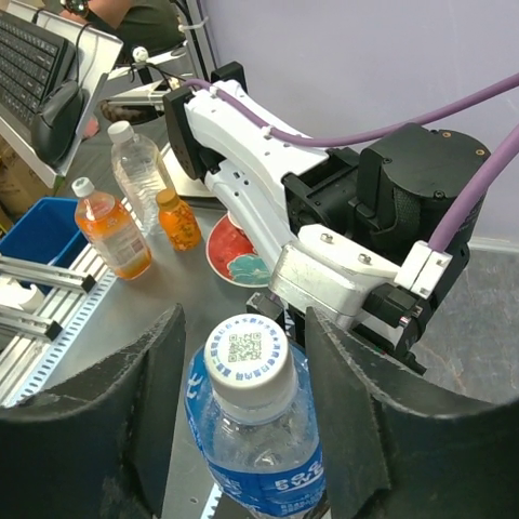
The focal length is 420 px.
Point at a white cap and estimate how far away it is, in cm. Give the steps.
Location: (249, 359)
Edge pixels: (235, 316), (267, 419)
Size in the image = √((267 − 235)² + (419 − 316)²) = 108 px
Actual size ≈ 3.7 cm
Depth = focal length × actual size ÷ size in the image = 420 × 3.7 ÷ 108 = 14.4 cm
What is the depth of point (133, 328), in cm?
72.0
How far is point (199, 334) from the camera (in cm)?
68.1
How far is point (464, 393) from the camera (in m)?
0.538
